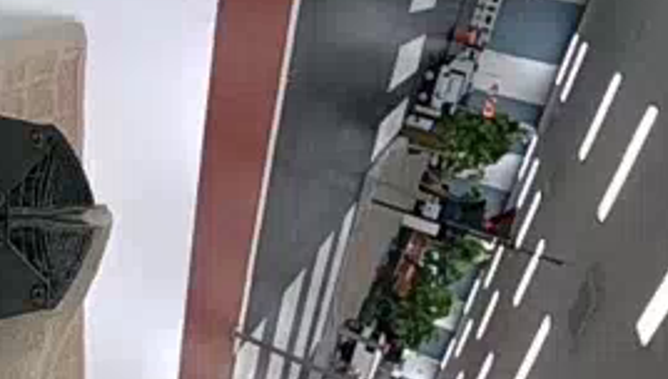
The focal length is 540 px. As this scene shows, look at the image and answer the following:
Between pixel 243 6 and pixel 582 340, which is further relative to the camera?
pixel 582 340

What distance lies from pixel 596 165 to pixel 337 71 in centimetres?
456.0

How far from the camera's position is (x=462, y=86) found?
944.4 cm

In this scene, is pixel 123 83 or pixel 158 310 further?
pixel 158 310

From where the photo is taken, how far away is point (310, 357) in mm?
7224

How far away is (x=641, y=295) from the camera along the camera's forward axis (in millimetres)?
4457

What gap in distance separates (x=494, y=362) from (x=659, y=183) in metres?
5.550

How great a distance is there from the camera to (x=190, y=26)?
22.19 inches

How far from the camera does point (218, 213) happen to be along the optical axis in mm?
3023

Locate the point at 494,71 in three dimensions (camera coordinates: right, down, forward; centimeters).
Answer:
(426.5, -317.5, 1531.1)

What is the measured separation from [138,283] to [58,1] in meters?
0.341

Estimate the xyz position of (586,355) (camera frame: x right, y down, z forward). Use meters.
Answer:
(2.321, 1.544, 5.198)

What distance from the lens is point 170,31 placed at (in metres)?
0.532

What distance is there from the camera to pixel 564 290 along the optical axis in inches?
268.07

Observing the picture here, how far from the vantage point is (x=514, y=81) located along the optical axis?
15.229 metres

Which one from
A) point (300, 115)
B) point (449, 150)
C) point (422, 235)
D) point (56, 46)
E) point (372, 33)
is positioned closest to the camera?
point (56, 46)

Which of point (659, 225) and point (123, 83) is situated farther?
point (659, 225)

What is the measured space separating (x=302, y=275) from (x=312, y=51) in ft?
8.264

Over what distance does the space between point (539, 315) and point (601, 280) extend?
2181 millimetres

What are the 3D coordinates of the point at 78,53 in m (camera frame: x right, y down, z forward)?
(-0.206, -0.110, 0.419)

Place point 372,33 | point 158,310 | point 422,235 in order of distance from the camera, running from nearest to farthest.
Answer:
point 158,310 → point 372,33 → point 422,235

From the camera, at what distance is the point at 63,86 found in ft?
1.353

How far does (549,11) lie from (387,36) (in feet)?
34.660
